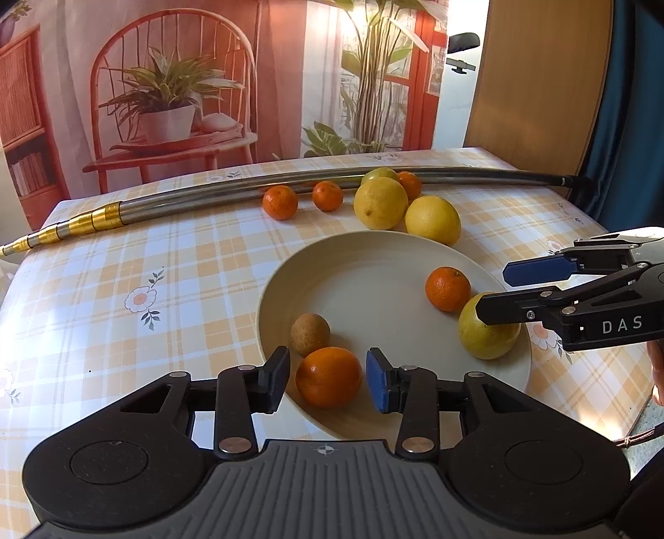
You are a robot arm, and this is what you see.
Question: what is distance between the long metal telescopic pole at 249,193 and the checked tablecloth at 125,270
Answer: 16.6 cm

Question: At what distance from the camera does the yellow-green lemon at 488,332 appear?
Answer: 18.0 cm

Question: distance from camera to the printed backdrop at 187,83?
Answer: 54.5 cm

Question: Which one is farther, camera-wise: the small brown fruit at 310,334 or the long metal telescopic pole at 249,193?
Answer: the long metal telescopic pole

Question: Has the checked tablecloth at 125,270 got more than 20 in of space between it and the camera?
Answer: no

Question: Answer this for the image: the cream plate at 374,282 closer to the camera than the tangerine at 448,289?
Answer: no

